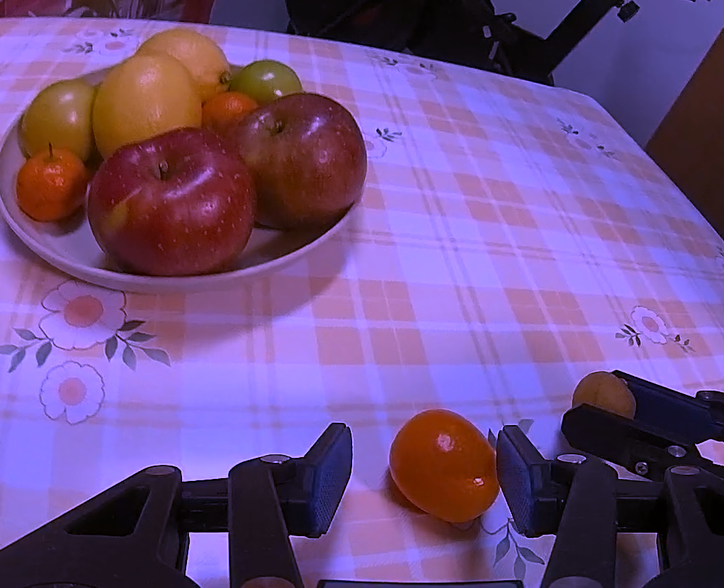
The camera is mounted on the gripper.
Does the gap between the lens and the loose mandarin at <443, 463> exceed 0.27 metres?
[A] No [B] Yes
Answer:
A
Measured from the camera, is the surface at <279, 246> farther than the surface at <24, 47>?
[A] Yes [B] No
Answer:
B
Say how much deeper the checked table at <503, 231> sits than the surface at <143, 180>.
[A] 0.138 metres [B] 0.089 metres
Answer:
A
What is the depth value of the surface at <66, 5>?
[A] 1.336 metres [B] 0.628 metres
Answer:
B
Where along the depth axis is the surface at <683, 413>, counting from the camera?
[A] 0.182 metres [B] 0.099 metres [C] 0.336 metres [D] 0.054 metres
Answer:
A
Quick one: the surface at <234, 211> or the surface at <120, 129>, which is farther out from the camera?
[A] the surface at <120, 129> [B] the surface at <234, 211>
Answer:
A
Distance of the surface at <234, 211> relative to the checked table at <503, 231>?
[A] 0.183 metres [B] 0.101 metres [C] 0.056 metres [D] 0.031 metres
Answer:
A
